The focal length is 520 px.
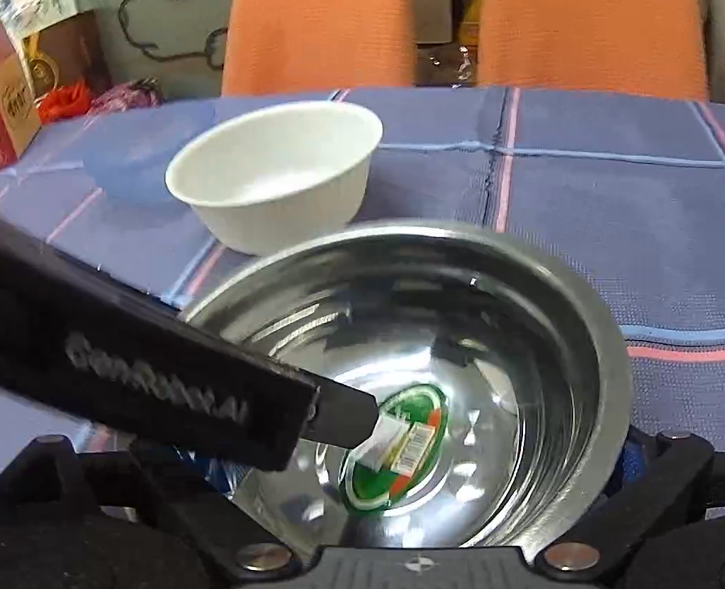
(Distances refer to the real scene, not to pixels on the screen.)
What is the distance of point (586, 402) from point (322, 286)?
9.0cm

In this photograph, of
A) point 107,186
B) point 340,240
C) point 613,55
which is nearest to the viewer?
point 340,240

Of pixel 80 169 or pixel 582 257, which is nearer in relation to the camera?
pixel 582 257

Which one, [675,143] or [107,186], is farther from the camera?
[107,186]

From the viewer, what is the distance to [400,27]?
74.0 cm

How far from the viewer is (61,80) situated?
1.38 meters

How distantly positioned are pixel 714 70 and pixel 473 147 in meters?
0.95

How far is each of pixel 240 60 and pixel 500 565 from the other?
0.97 metres

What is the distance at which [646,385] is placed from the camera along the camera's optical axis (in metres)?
0.18

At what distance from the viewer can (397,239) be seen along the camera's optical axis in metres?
0.16

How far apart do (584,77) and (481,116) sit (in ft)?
1.59

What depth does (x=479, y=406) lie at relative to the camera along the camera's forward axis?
14.7 cm

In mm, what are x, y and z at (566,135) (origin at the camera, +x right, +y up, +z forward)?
(140, 111, 335)

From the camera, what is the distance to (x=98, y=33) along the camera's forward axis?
1485 mm

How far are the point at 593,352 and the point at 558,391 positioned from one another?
0.02 m

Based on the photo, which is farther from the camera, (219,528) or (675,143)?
(675,143)

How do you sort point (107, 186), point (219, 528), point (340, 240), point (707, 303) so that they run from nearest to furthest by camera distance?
point (219, 528), point (340, 240), point (707, 303), point (107, 186)

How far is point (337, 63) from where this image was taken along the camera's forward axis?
81.0 centimetres

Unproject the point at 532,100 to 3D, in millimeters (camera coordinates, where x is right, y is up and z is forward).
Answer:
(134, 156, 387)

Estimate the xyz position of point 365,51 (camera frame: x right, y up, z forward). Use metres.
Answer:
(-0.003, 0.387, 0.780)

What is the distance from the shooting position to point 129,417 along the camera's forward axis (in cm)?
7.8

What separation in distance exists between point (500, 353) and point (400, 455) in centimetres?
4.2

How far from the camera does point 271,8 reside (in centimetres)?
81.7
